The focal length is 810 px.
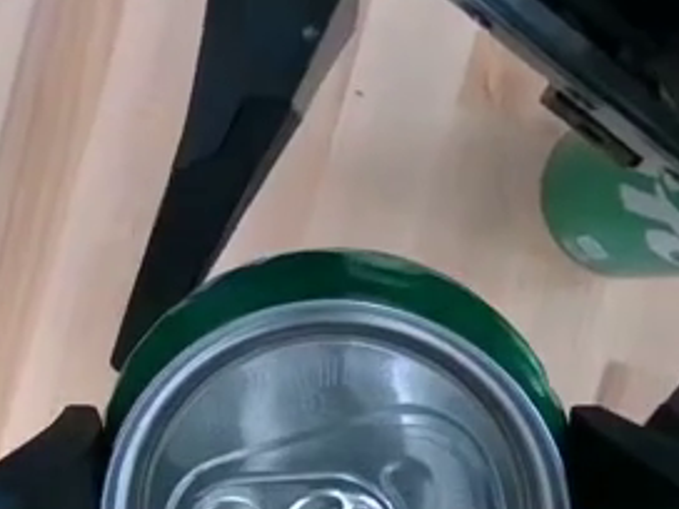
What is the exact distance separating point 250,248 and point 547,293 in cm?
11.7

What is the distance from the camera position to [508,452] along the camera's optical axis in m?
0.090

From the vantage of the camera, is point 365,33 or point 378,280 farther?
point 365,33

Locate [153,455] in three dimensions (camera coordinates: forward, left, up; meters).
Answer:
(0.089, 0.021, -0.022)

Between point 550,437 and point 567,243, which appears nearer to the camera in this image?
point 550,437

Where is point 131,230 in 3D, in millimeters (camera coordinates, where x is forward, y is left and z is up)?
(304, 79, 9)

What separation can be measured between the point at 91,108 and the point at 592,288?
0.206 metres

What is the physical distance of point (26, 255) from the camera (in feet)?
0.979

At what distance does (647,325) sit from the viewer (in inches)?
12.94

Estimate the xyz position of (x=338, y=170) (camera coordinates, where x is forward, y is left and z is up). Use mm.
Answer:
(316, 1, 32)

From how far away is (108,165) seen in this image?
30.4 cm

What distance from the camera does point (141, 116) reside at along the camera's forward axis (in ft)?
1.005

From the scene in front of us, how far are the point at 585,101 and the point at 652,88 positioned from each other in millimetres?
11

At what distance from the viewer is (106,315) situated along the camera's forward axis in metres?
0.301

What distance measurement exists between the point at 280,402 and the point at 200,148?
0.148 ft

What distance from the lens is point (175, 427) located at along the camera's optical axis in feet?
0.290

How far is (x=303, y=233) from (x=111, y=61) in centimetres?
9.7

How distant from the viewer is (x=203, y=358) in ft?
0.290

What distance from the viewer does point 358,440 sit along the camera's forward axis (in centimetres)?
8.9

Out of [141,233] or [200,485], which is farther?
[141,233]

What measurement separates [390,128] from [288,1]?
0.214 metres
